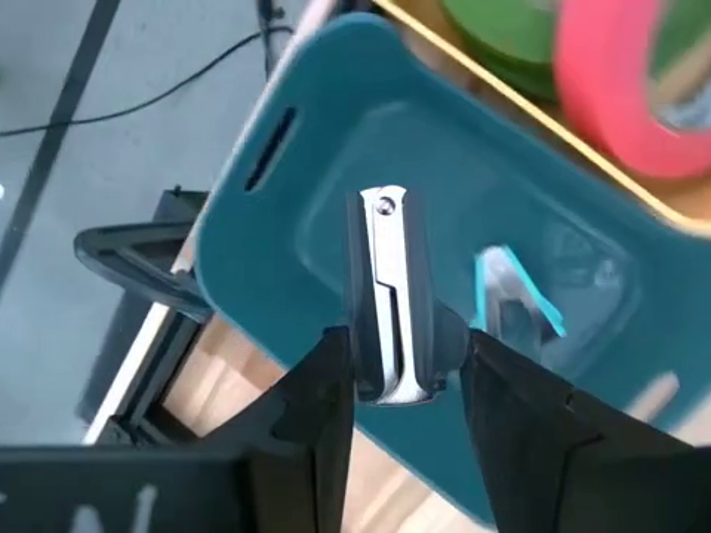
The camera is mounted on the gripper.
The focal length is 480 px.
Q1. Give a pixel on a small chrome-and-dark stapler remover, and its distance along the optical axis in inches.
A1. (390, 289), 4.3 inches

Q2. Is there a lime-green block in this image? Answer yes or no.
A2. no

